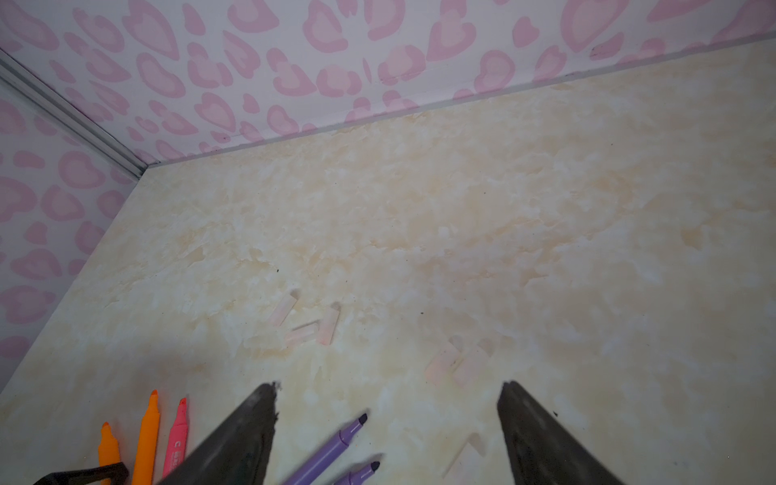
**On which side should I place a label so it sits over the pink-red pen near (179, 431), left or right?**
left

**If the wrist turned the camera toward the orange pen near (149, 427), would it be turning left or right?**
left

